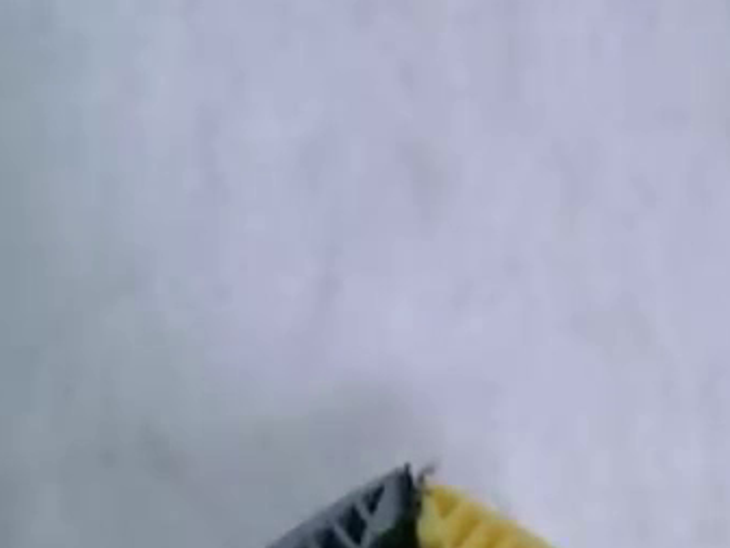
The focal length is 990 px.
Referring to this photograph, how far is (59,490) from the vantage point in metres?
0.138

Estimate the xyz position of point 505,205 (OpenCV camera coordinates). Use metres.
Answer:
(0.019, -0.009, 0.135)

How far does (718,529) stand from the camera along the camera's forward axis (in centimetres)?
12.5

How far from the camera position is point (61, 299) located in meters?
0.142

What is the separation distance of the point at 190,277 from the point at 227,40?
34 millimetres

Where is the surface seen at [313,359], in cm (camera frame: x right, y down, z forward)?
(-0.7, 1.2, 13.6)

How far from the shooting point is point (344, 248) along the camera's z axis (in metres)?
0.137

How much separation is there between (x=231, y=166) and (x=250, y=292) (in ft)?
0.059

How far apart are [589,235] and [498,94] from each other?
0.023 meters

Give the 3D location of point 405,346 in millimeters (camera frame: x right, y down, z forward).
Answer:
(5, 10, 134)

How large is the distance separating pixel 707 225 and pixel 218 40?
73 mm

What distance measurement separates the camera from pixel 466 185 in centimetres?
13.6

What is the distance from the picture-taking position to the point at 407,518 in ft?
0.391

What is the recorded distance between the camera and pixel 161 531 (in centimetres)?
13.5

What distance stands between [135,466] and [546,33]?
0.082 m

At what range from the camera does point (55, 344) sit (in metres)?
0.141

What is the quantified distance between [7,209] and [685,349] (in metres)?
0.096

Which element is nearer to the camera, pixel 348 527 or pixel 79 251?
pixel 348 527

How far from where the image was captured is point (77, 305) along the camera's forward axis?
0.464ft
